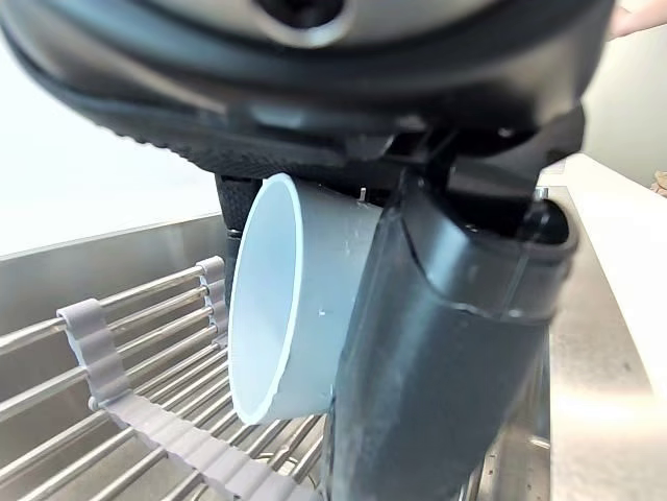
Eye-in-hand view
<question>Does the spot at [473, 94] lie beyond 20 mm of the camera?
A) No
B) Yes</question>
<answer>B</answer>
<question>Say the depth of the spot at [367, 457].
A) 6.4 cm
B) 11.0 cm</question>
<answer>A</answer>
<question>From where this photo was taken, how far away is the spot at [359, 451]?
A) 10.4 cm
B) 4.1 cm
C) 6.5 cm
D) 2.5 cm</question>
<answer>C</answer>
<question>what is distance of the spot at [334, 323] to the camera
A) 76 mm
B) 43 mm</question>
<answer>A</answer>
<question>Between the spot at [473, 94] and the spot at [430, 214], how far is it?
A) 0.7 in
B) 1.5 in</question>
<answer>A</answer>
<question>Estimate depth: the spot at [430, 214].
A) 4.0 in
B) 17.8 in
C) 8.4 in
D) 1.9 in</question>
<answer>D</answer>
